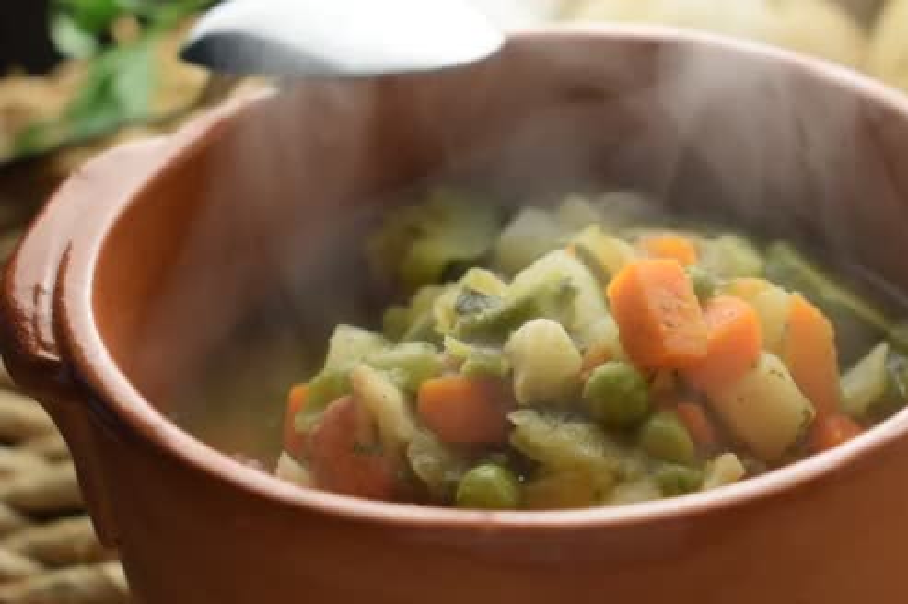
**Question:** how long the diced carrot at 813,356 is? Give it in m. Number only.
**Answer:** 0.017

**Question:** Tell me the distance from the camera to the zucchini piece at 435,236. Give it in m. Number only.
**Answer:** 0.378

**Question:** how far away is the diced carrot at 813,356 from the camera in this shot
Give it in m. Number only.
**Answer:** 0.328

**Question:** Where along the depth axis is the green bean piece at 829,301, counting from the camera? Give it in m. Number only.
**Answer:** 0.361

